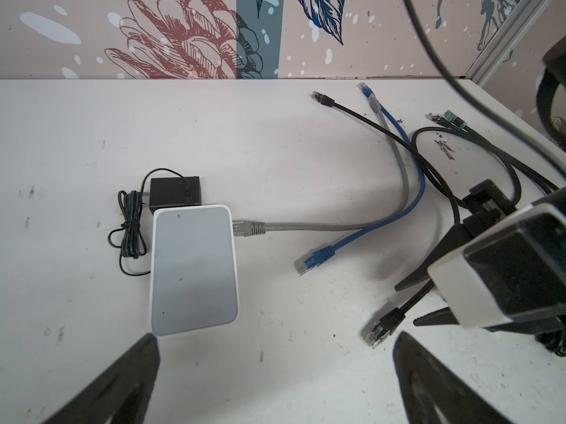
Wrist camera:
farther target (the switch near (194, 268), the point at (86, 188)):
point at (86, 188)
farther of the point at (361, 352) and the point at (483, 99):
point at (483, 99)
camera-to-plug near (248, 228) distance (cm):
23.6
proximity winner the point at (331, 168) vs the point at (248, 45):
point at (331, 168)
